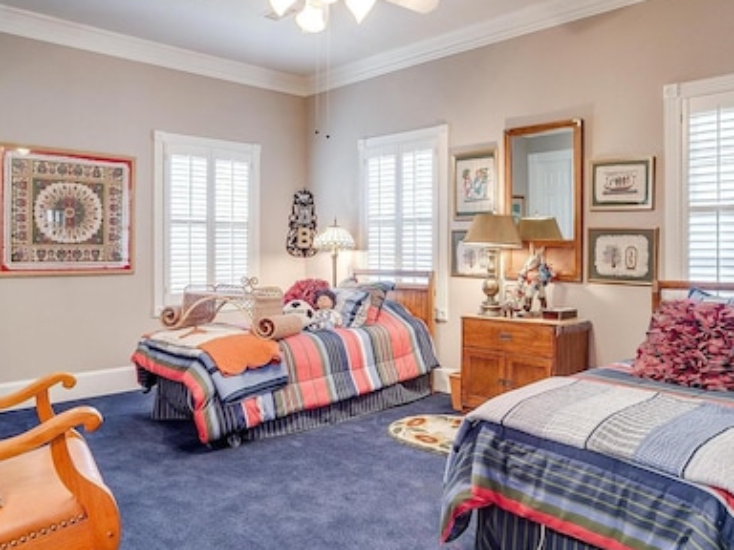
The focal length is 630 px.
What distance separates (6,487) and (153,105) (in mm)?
4073

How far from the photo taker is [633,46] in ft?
13.1

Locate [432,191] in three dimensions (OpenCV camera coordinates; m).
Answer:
(0.56, -0.70, 5.28)

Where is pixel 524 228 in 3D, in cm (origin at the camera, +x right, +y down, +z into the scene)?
(112, -33, 444)

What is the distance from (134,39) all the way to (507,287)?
364 centimetres

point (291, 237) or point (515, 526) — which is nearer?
point (515, 526)

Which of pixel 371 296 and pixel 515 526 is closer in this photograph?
pixel 515 526

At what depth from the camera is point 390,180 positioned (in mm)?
5618

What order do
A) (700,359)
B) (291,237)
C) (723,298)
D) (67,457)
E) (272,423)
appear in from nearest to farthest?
(67,457)
(700,359)
(723,298)
(272,423)
(291,237)

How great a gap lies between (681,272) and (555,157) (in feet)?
3.92

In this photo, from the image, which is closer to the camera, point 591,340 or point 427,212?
point 591,340

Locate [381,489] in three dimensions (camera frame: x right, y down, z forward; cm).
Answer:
(8, 107, 319)

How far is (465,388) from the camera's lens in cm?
453

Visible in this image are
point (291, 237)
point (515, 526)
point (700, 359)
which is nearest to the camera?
point (515, 526)

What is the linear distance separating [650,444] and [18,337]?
4482 mm

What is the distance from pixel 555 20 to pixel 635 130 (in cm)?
103

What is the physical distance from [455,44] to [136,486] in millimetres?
3912

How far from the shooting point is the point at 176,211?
18.4ft

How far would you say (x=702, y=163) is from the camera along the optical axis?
3.71 meters

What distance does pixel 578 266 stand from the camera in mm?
4316

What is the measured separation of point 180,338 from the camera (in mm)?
4116

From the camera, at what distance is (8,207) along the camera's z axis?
4.73 metres

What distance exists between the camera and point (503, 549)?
2.31 meters
